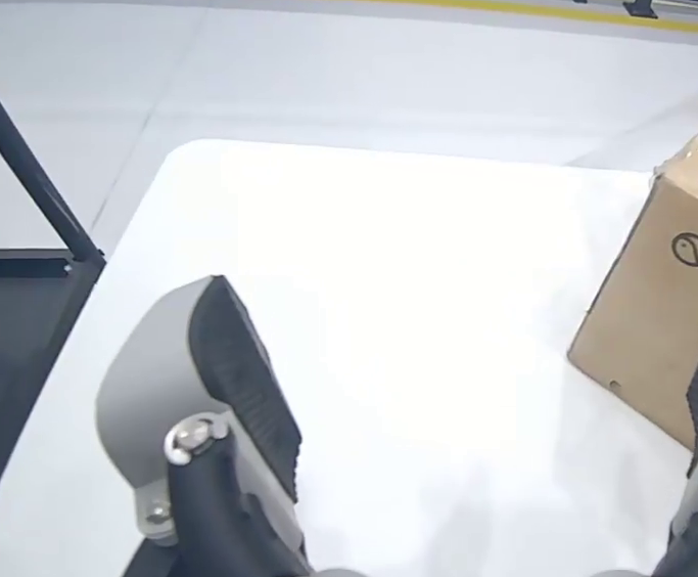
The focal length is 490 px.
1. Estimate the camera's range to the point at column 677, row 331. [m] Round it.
about 0.22 metres
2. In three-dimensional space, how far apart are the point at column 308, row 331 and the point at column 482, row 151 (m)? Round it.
about 1.23 metres
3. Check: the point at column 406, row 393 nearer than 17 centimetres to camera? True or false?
false
